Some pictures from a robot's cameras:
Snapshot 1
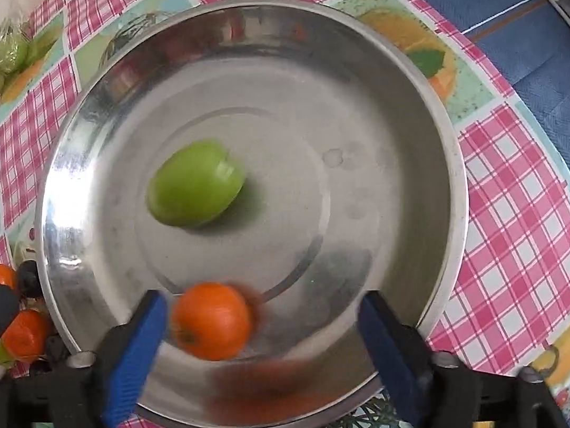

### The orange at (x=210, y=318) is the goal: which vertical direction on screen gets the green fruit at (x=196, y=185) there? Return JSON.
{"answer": "down"}

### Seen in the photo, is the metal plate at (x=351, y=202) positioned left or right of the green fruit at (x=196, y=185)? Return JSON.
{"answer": "right"}

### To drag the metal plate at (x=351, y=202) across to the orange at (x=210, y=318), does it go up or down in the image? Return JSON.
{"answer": "down"}

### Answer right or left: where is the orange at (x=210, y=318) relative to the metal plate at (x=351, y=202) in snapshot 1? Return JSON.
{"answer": "left"}

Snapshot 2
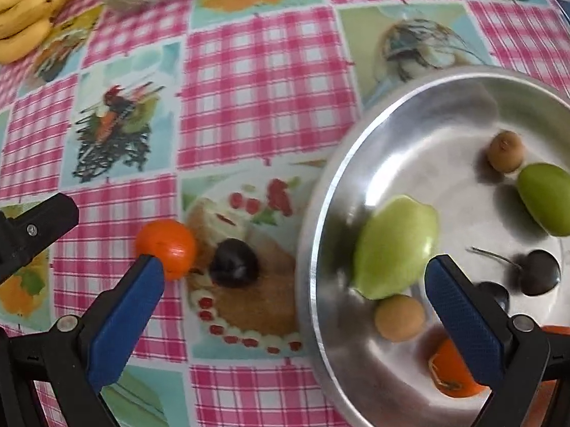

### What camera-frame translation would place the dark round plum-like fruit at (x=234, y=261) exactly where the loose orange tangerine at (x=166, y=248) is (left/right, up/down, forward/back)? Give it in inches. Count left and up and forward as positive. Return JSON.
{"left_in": 1.4, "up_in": 0.3, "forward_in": -0.2}

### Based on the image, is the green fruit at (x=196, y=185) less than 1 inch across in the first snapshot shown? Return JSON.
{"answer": false}

